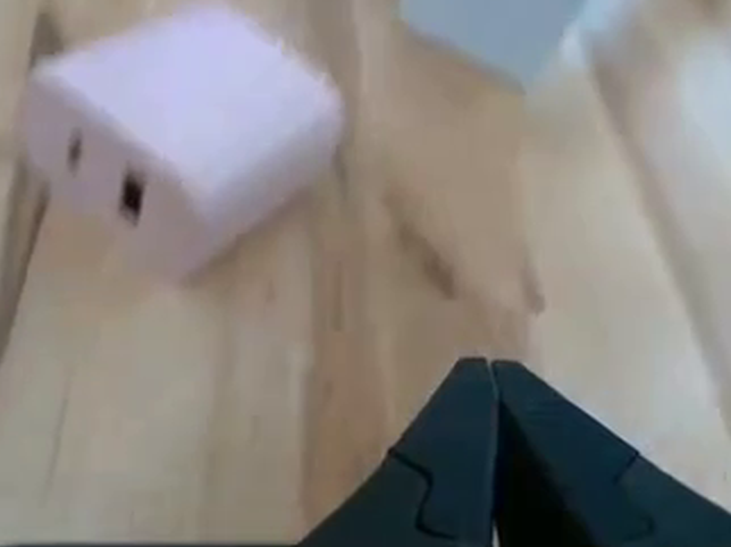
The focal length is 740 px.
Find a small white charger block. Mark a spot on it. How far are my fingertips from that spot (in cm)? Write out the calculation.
Where the fingertips would meet: pixel (492, 396), depth ≈ 11.0 cm
Small white charger block: pixel (180, 139), depth ≈ 13.9 cm
Ahead = object depth - fingertip depth = 13.9 - 11.0 = 2.9 cm
Right of the fingertips ≈ -5.6 cm
Down from the fingertips ≈ -4.4 cm
Straight-line distance = sqrt(ahead^2 + right^2 + down^2) = sqrt(2.9^2 + (-5.6)^2 + (-4.4)^2) = 7.7 cm
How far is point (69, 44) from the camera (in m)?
0.177
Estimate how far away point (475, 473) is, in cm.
7.0
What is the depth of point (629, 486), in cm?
6.7
